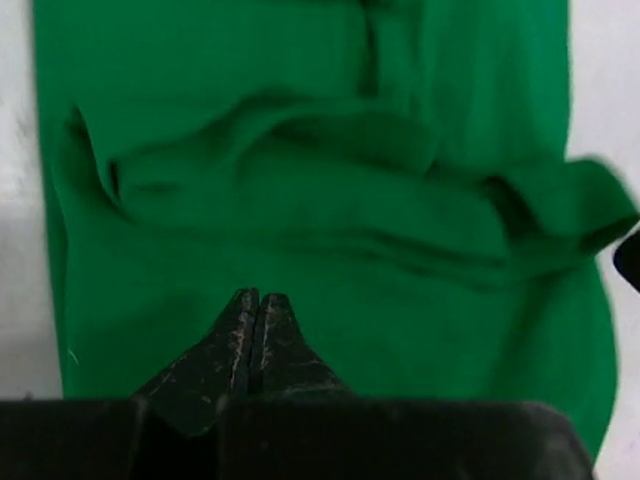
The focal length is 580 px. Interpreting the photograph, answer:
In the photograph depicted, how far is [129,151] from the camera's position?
14.7cm

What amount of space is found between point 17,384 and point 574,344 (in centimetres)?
20.6

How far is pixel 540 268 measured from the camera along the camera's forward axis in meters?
0.236

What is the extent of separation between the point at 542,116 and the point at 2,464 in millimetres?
251

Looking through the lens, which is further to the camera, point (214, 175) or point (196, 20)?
point (196, 20)

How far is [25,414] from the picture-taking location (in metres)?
0.034

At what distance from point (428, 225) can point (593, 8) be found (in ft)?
0.587

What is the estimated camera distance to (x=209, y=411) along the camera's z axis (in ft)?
0.242

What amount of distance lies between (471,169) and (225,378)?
16.3 cm

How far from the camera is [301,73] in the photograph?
0.664 feet

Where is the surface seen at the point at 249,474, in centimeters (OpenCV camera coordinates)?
(-0.4, 1.4, 3.4)

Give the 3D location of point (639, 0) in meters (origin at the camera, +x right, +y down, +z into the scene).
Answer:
(0.167, -0.126, 0.313)

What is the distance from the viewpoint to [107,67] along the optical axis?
0.172 metres

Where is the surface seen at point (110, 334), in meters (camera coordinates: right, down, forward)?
(-0.061, 0.027, 0.164)

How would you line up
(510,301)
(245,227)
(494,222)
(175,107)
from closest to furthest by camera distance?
(175,107) → (245,227) → (494,222) → (510,301)

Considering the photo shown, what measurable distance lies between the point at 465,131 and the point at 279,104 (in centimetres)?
8.7

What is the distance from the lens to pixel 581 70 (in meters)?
0.290

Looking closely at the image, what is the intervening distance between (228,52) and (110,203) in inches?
2.58

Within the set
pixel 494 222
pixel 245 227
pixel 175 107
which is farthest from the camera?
pixel 494 222

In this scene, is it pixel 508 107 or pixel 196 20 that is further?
pixel 508 107

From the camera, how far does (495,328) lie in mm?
227

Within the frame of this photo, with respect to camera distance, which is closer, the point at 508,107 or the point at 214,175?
the point at 214,175

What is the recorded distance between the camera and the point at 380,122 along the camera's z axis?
19.2cm
